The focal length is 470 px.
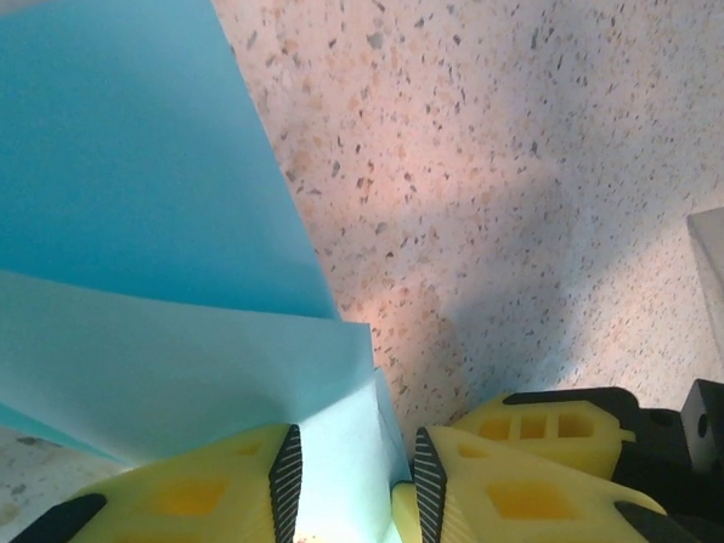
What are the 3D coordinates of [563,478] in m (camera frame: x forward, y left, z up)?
(0.068, -0.029, -0.030)

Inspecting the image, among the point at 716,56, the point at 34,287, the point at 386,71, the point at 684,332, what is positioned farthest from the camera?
the point at 684,332

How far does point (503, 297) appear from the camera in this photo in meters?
0.16

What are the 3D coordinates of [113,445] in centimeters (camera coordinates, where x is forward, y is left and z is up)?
(7.4, 4.0, -2.8)

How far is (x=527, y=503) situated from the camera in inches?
2.77

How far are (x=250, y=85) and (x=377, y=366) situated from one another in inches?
3.07

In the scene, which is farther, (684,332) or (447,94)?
(684,332)

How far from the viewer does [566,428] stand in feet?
0.48

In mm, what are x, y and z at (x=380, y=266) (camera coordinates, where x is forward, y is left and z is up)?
(123, -5, 1)

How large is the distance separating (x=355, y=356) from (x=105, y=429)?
0.05 metres

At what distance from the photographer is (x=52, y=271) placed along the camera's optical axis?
0.07 m

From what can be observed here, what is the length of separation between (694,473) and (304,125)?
0.432 feet

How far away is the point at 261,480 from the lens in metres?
0.07

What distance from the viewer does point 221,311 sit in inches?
3.08

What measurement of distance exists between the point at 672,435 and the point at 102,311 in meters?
0.14

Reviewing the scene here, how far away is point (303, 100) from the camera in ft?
0.32

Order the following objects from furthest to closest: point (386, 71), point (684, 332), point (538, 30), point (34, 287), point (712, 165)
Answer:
point (684, 332)
point (712, 165)
point (538, 30)
point (386, 71)
point (34, 287)

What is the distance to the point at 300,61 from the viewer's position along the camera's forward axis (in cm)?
9.6

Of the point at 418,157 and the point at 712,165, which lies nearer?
the point at 418,157

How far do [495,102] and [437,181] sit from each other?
31 millimetres

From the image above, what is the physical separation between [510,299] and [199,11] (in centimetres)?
13.0

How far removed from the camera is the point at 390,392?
0.14 meters

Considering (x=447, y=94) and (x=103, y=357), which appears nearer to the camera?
(x=103, y=357)
